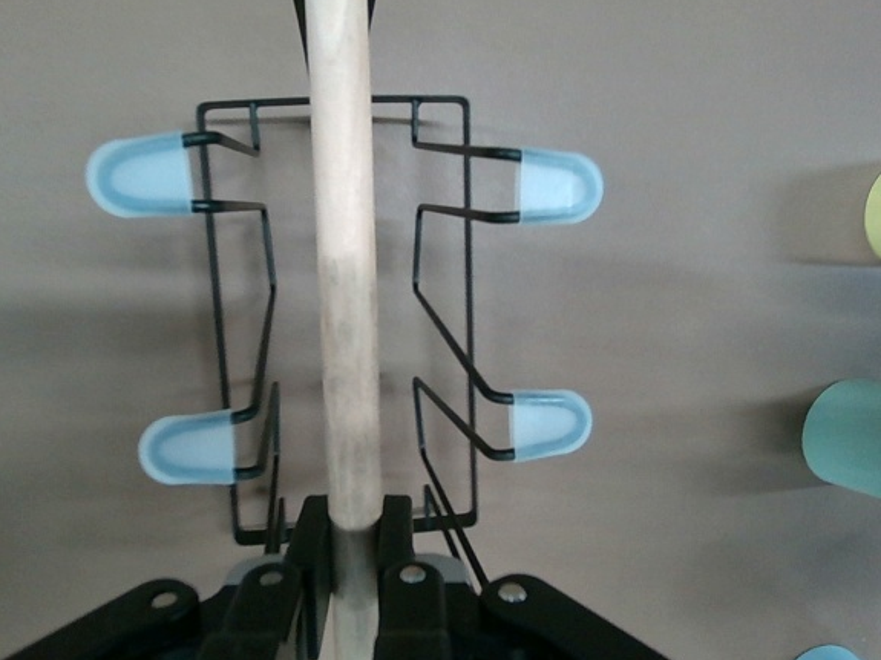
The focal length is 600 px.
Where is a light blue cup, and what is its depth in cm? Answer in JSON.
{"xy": [841, 432], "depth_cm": 37.8}
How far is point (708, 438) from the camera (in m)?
0.401
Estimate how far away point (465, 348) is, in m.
0.359
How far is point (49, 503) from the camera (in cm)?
32.1
